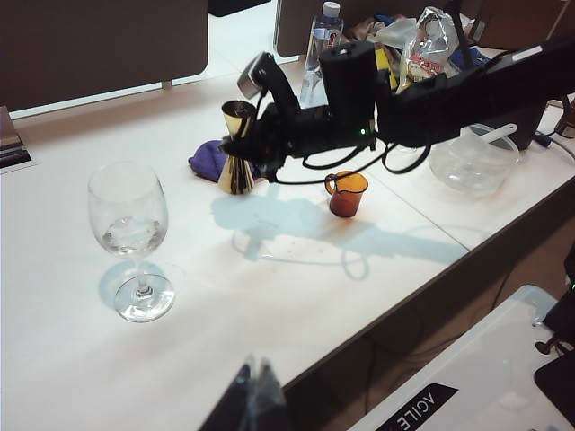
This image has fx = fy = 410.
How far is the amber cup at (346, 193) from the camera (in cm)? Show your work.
Real size ≈ 5.7 cm
Edges: (332, 197), (365, 189)
Size in pixels = sqrt((365 - 332)^2 + (197 - 189)^2) = 34 px
Depth = focal length * real size / size in pixels = 410 * 5.7 / 34 = 68.7 cm
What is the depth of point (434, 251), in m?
0.68
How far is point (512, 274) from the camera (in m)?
1.63
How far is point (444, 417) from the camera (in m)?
0.49
